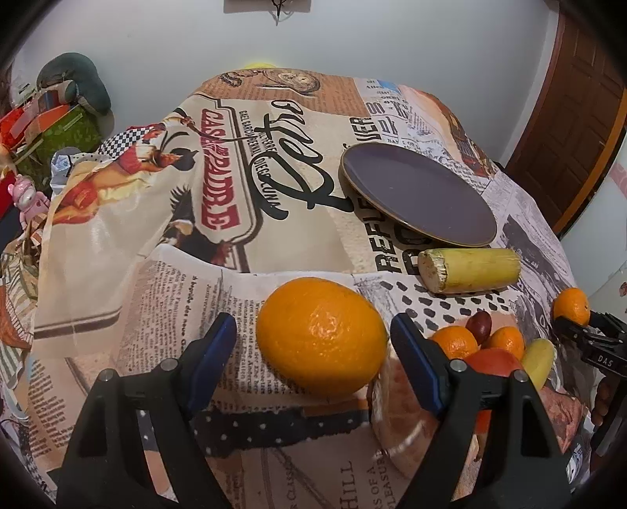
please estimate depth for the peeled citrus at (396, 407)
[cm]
Maybe 10.0 cm.
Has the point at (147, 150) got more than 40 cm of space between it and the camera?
No
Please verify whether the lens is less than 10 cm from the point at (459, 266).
No
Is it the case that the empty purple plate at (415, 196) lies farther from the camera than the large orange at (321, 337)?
Yes
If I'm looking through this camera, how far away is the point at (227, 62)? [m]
0.861 m.
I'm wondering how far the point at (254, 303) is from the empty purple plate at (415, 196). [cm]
roughly 20.6 cm
